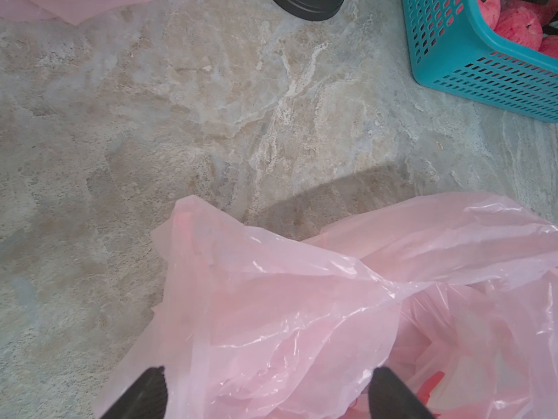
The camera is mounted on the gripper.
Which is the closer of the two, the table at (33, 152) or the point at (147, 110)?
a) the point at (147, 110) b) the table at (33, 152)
b) the table at (33, 152)

